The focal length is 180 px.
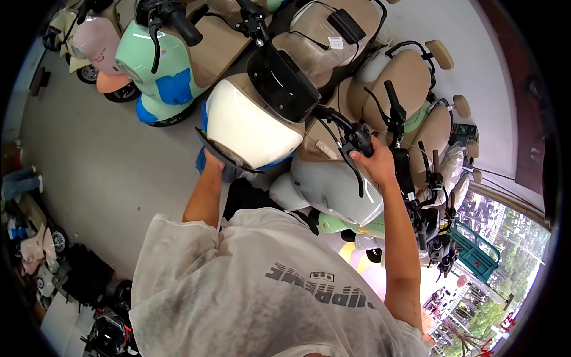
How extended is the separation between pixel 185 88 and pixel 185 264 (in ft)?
2.187

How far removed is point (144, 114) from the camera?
2.583 ft

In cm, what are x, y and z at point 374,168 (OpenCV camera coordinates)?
(23.8, -2.9, 40.5)

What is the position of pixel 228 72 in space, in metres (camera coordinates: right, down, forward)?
(-0.324, -0.705, 1.014)

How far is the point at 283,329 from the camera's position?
6.34 inches

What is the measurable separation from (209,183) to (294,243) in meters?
0.289

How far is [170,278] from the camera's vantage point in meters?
0.193

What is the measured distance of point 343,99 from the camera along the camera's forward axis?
105.0 cm

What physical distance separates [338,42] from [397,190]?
26.65 inches

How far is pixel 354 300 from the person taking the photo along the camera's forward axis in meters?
0.229

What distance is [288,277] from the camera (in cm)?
24.5

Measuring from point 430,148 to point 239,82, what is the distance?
3.631 feet

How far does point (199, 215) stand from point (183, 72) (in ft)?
1.704

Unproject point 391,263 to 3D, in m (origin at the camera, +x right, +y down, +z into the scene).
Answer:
(0.261, 0.190, 0.331)

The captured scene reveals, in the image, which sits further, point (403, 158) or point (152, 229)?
point (403, 158)

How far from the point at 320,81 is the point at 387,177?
0.745 m

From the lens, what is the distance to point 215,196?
0.479m

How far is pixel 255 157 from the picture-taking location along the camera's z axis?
0.565 meters

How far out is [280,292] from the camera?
21.0 centimetres
